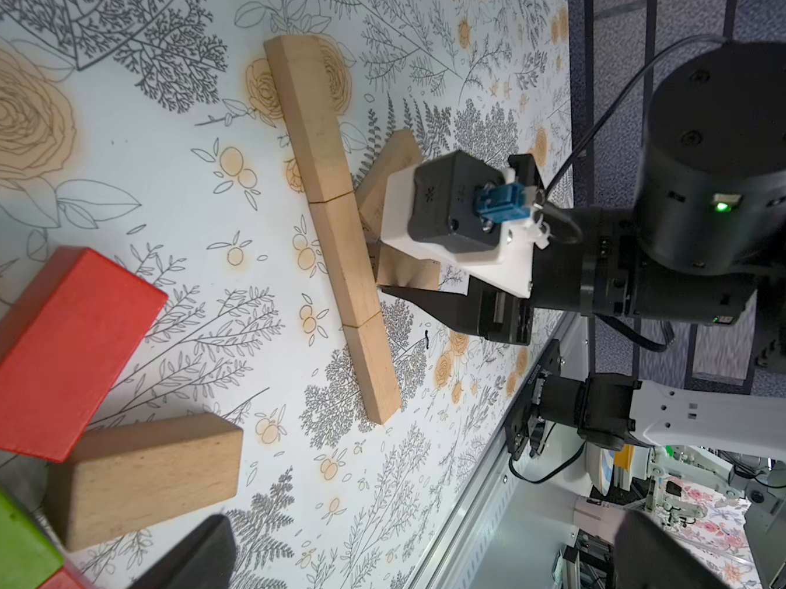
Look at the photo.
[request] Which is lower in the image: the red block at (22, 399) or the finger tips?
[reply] The finger tips.
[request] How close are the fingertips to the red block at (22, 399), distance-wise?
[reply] Roughly 12.1 cm.
